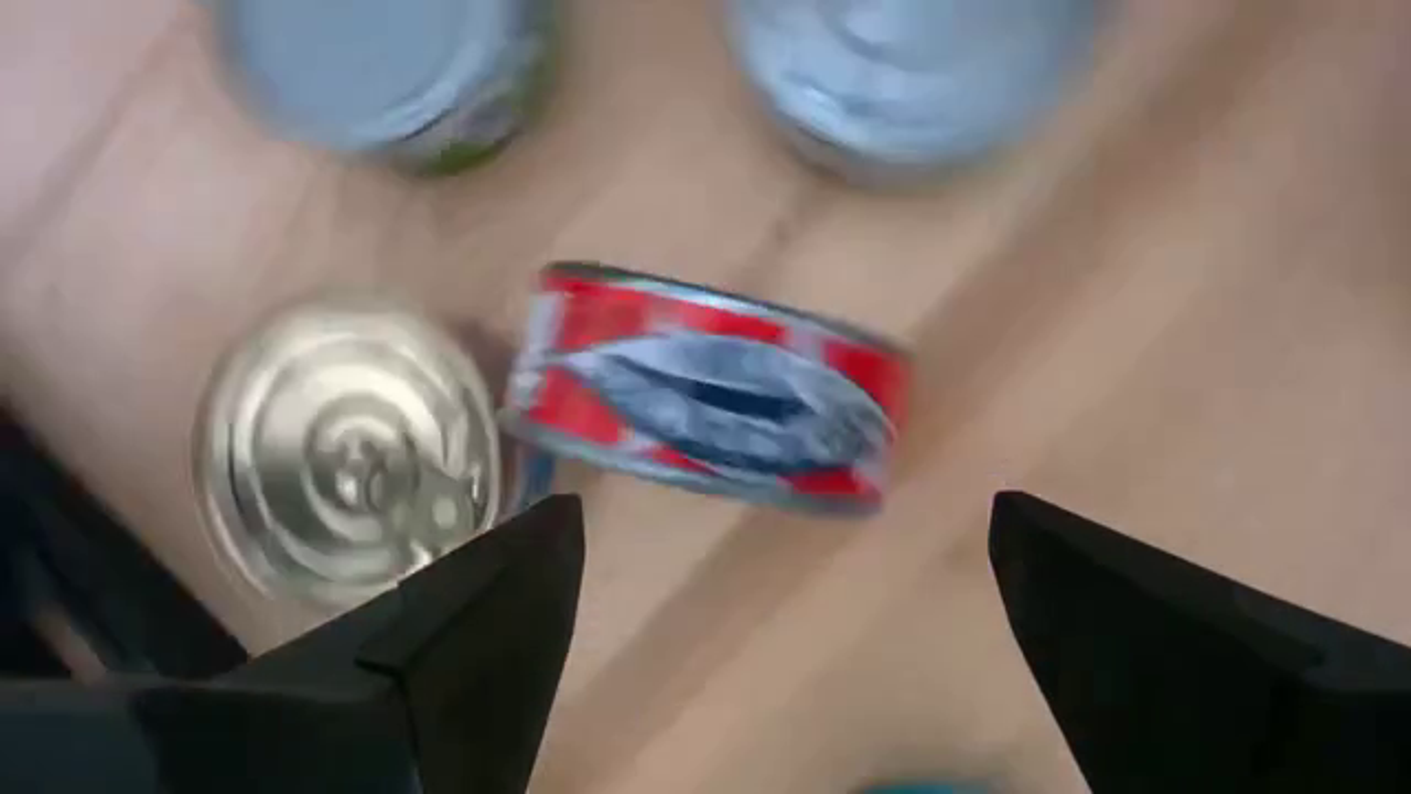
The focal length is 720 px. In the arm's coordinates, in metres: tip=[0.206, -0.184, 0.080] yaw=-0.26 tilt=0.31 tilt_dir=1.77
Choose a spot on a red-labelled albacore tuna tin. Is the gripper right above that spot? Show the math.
Red-labelled albacore tuna tin: pixel (688, 384)
Going straight down, the gripper lands at: (782, 502)
Offset right in the image ≈ -0.016 m
Offset up in the image ≈ 0.021 m
Image right, in the arm's axes = (cos(yaw), sin(yaw)) = (cos(-0.26), sin(-0.26)) = (0.966, -0.257)
Image up, in the arm's axes = (-sin(yaw), cos(yaw)) = (0.257, 0.966)
Move = offset right * image right + offset up * image up = -0.016 * (0.966, -0.257) + 0.021 * (0.257, 0.966) = (-0.010, 0.024) m
Goal = tip + move = (0.206, -0.184) + (-0.010, 0.024) = (0.196, -0.160) m
Distance to move = sqrt((-0.010)^2 + 0.024^2) = 0.026 m
Lined up (within 0.02 m)? 0.026 >= 0.02, so no
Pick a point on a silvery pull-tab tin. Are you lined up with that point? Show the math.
Silvery pull-tab tin: pixel (349, 477)
Going straight down, the gripper lands at: (782, 502)
Offset right in the image ≈ -0.113 m
Offset up in the image ≈ -0.005 m (measured parallel to the ground, though from here the point appears above the landing spot)
Image right, in the arm's axes = (cos(yaw), sin(yaw)) = (cos(-0.26), sin(-0.26)) = (0.966, -0.257)
Image up, in the arm's axes = (-sin(yaw), cos(yaw)) = (0.257, 0.966)
Move = offset right * image right + offset up * image up = -0.113 * (0.966, -0.257) + (-0.005) * (0.257, 0.966) = (-0.110, 0.024) m
Goal = tip + move = (0.206, -0.184) + (-0.110, 0.024) = (0.096, -0.160) m
Distance to move = sqrt((-0.110)^2 + 0.024^2) = 0.113 m
Lined up (within 0.02 m)? 0.113 >= 0.02, so no
